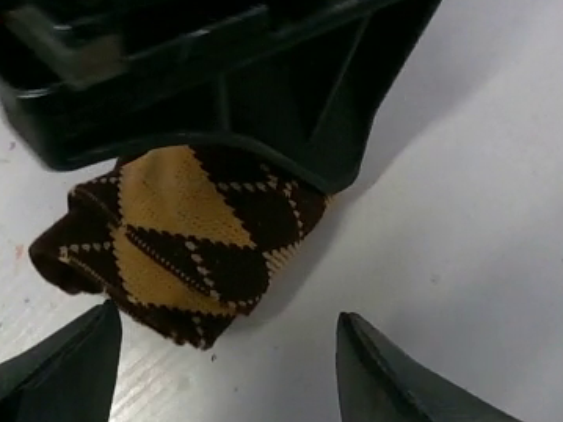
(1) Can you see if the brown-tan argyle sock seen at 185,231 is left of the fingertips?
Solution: yes
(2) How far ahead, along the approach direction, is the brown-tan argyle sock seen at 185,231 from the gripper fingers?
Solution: Approx. 3.2 cm.
